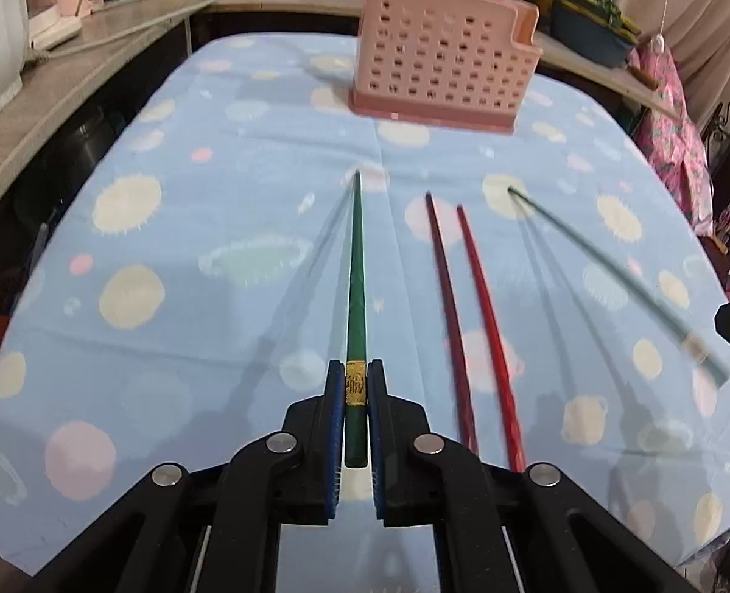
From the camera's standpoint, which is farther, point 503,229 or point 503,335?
point 503,229

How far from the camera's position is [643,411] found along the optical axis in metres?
0.207

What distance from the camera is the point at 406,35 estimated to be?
277mm

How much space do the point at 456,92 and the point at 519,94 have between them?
7.5 centimetres

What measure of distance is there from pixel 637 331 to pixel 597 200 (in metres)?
0.154

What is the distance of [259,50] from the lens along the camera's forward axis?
424 millimetres

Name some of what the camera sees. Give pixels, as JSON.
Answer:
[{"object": "green chopstick", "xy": [356, 292]}]

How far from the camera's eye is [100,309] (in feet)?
0.645

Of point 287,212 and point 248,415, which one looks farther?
point 287,212

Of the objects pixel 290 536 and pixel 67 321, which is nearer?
pixel 290 536

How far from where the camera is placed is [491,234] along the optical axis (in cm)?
27.5

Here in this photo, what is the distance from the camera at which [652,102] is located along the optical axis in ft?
1.921

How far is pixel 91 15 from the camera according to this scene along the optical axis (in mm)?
378

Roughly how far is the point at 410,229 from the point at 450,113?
171 mm

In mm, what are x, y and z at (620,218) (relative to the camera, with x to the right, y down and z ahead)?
(269, -77, 320)

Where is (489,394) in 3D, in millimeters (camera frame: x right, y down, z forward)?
(72, 58, 205)

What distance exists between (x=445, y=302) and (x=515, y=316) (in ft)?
0.166

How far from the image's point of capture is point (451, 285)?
244 mm
